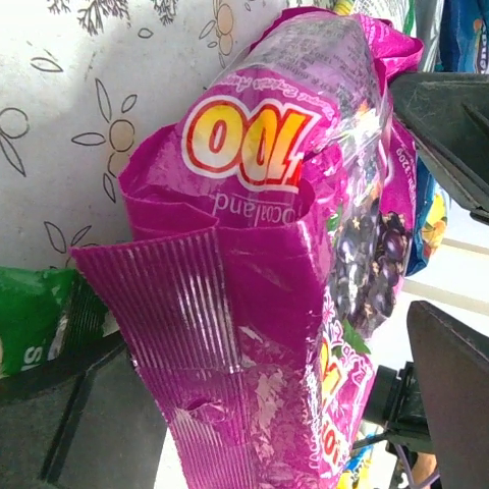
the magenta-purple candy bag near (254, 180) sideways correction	Left by 0.009m.
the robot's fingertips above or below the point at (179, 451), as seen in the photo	Above.
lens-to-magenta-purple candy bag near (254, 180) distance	0.092m.
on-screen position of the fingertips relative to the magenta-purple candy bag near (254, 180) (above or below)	Below.
